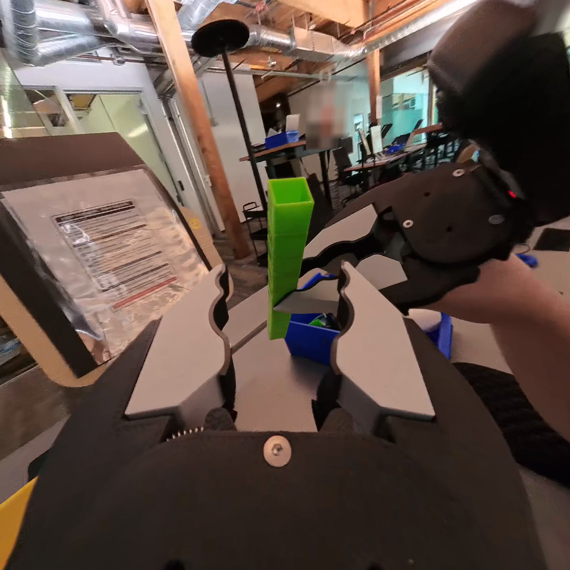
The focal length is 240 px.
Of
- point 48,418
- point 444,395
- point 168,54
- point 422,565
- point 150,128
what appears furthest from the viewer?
point 150,128

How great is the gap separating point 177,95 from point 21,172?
16.178ft

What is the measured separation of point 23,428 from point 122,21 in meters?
3.420

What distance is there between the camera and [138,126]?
369.8 cm

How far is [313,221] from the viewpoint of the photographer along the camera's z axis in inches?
49.24

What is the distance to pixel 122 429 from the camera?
2.28 inches

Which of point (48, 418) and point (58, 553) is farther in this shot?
point (48, 418)

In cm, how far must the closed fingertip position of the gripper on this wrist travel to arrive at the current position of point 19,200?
46.9

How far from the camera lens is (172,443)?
5.2 centimetres

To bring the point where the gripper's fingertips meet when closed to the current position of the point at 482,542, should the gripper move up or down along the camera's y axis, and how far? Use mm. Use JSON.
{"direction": "down", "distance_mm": 56}

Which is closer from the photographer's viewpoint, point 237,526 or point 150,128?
point 237,526

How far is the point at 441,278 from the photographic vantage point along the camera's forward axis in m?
0.135

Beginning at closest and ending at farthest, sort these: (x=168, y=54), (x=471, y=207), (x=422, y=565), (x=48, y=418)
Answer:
1. (x=422, y=565)
2. (x=471, y=207)
3. (x=48, y=418)
4. (x=168, y=54)

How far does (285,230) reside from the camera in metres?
0.129

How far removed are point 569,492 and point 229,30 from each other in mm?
2380

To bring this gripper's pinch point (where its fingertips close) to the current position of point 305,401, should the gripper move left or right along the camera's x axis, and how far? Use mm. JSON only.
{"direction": "right", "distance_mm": 36}

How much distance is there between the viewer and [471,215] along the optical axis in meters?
0.134

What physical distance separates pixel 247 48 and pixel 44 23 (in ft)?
10.480

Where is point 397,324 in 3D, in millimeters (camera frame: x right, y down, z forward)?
(41, 14, 88)

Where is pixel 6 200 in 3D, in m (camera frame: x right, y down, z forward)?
(-0.415, -0.125, 0.356)

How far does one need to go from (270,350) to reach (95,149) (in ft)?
1.780

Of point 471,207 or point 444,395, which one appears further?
point 471,207

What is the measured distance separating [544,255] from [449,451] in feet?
3.201

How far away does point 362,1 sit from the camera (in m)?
4.576

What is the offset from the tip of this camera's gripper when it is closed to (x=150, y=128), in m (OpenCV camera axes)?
(-2.032, -2.341, 3.451)

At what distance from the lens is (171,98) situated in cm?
396.8

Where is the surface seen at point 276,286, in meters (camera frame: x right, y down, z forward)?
(-0.006, 0.001, 0.176)
